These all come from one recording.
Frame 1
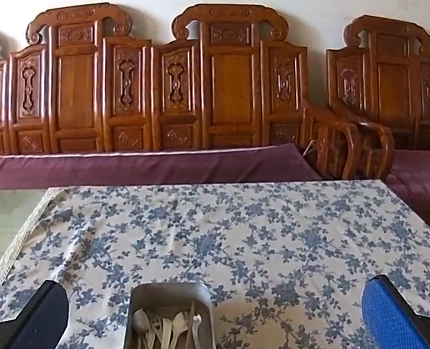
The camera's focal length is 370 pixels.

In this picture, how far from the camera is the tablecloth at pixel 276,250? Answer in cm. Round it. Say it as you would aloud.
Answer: Seventy-four centimetres
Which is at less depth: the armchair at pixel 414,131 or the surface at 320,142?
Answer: The surface at 320,142
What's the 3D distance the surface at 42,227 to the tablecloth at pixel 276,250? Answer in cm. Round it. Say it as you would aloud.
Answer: Fifty-four centimetres
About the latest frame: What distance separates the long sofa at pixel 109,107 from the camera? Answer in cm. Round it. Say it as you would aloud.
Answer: One hundred sixty centimetres
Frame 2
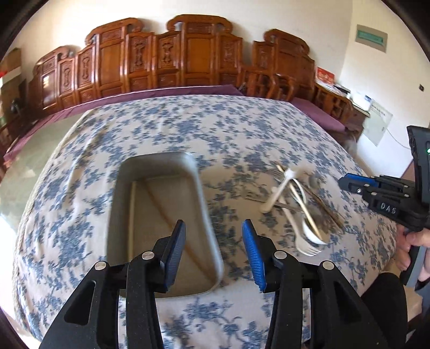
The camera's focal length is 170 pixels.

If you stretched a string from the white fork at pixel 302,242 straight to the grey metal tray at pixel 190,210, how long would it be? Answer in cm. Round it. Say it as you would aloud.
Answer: Nineteen centimetres
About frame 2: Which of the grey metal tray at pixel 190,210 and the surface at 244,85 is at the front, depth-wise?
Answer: The grey metal tray at pixel 190,210
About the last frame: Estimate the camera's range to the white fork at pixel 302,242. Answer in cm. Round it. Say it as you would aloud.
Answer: Twenty-two centimetres
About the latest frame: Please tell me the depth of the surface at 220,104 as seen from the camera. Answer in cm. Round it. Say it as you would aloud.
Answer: Fifty-eight centimetres
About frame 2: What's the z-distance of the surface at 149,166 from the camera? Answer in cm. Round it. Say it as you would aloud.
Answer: Twenty-seven centimetres
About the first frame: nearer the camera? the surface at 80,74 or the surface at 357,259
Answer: The surface at 357,259
